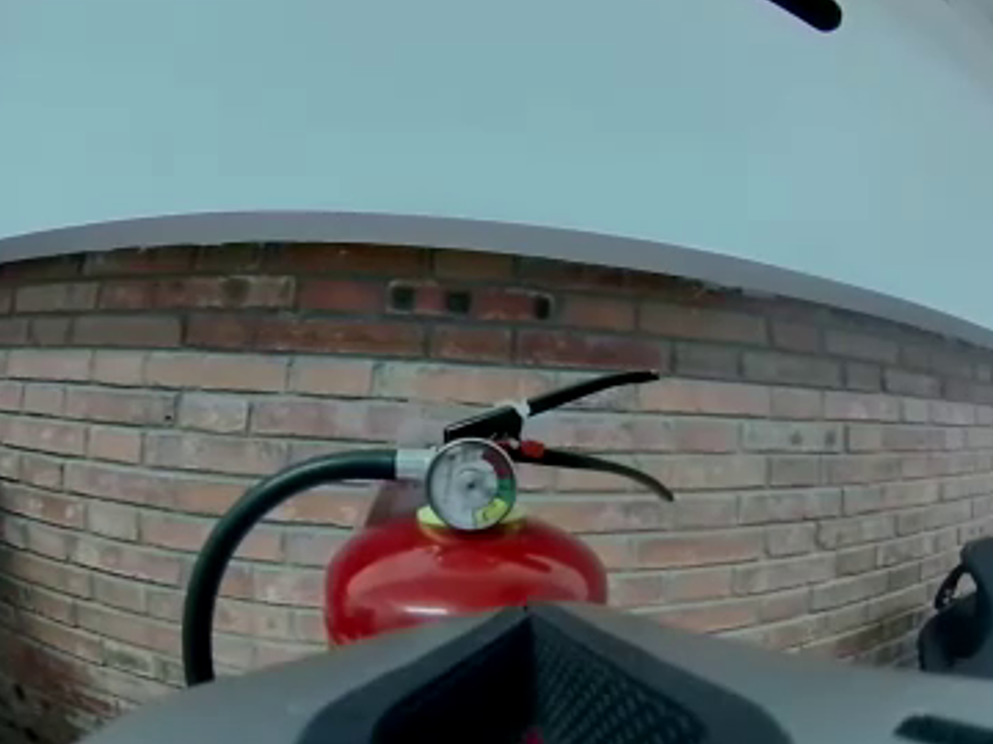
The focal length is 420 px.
Before I do anything, I need to know how wide the gauge at pixel (467, 472) is. (in cm)
3.4
Estimate the distance between the camera and the gauge at pixel (467, 472). (in cm)
16.5
